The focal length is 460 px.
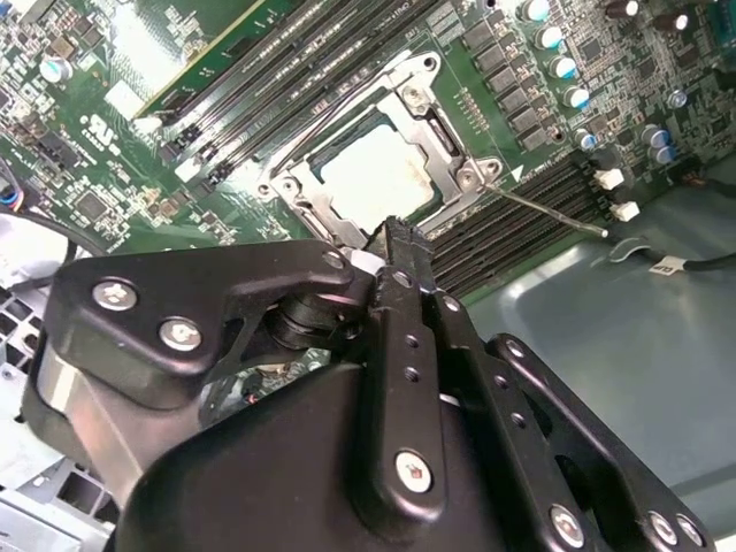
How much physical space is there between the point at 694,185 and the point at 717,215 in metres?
0.02

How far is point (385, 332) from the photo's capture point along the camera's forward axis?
91 millimetres

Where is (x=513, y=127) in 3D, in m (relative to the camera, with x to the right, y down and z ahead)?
(0.066, -0.066, 0.204)

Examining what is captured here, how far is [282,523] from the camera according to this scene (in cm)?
5.5

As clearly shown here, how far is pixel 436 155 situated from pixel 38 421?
0.17m

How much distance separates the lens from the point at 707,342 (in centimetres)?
16.5

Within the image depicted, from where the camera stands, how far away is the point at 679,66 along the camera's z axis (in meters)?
0.19

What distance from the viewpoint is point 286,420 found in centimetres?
6.8

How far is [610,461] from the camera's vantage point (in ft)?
0.30

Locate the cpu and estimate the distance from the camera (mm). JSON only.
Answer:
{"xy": [380, 173], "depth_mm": 208}

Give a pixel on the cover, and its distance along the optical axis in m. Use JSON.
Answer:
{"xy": [445, 131], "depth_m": 0.204}

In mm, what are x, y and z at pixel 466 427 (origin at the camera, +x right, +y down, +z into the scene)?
(19, 29, 87)

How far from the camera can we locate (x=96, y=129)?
8.01 inches

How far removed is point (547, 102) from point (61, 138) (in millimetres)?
219

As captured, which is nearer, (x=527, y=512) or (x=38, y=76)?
(x=527, y=512)

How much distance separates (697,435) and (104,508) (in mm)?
268

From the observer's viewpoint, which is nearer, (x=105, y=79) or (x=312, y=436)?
(x=312, y=436)

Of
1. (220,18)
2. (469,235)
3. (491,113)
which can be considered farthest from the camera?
(469,235)

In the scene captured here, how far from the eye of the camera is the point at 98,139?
206 millimetres

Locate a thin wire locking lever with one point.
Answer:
(551, 212)
